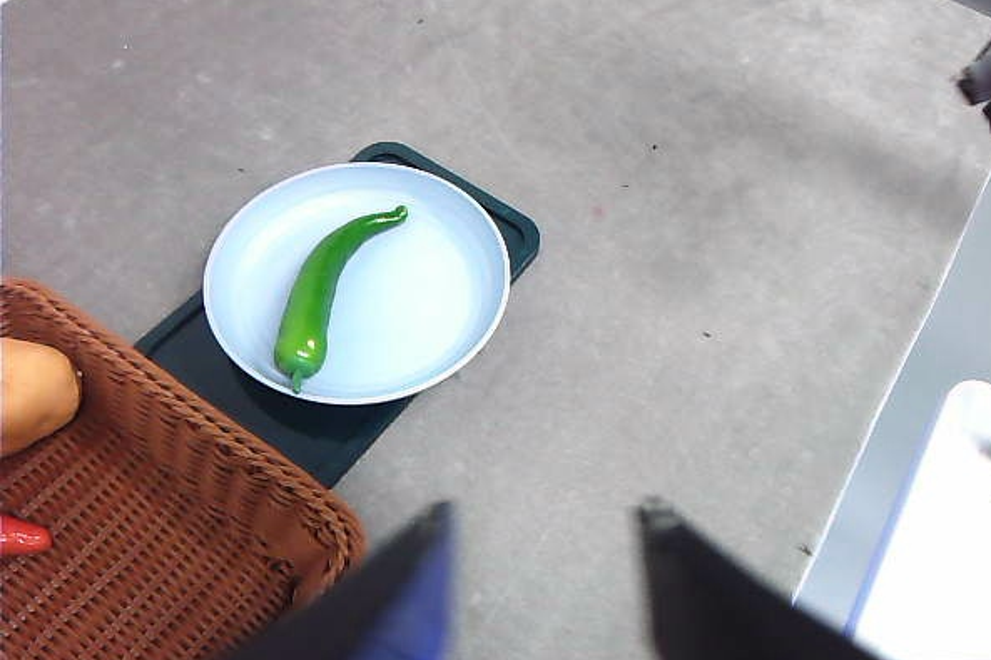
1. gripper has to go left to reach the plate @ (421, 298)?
Yep
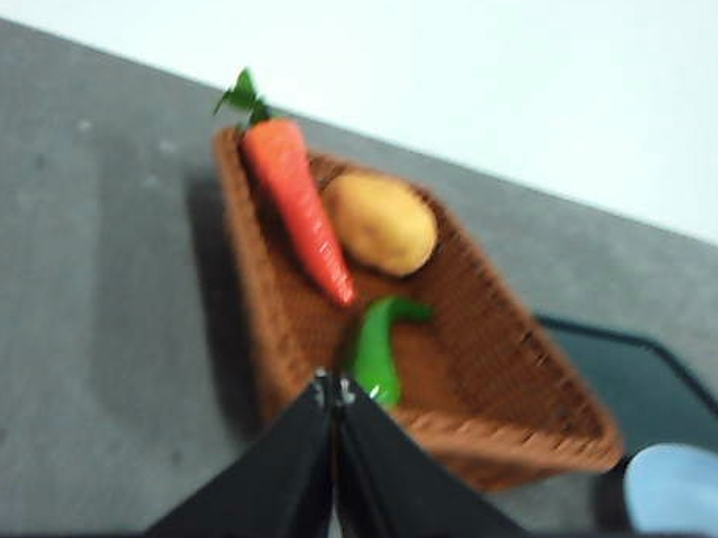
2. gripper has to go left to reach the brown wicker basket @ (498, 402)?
Nope
